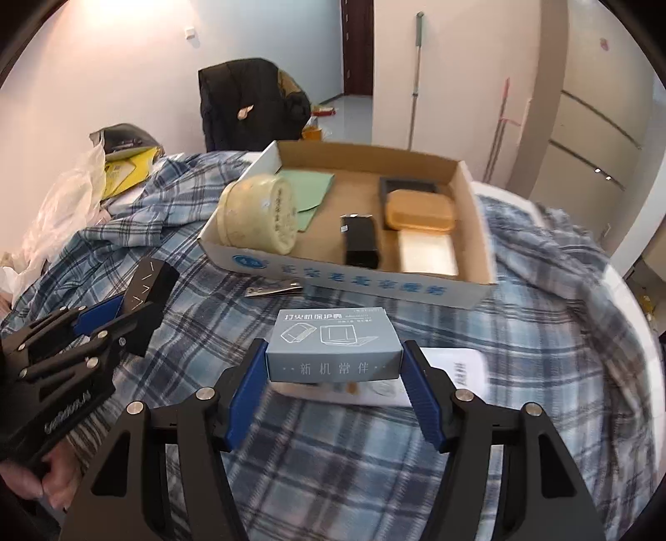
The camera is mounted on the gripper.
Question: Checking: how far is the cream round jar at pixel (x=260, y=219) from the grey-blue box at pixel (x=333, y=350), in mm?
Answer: 111

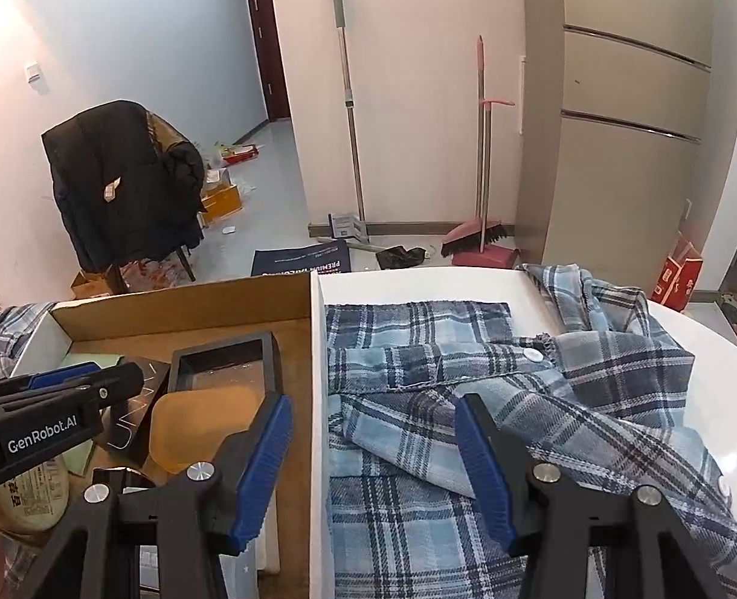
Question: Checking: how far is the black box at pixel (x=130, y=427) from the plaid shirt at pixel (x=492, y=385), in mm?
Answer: 205

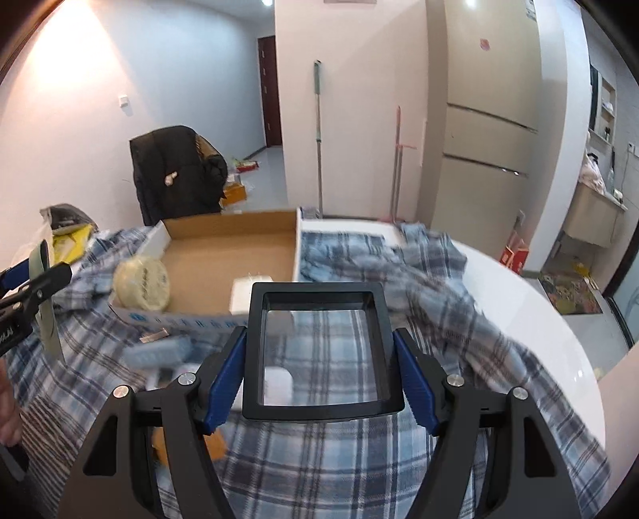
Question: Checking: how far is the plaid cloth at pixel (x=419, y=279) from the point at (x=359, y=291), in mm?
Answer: 152

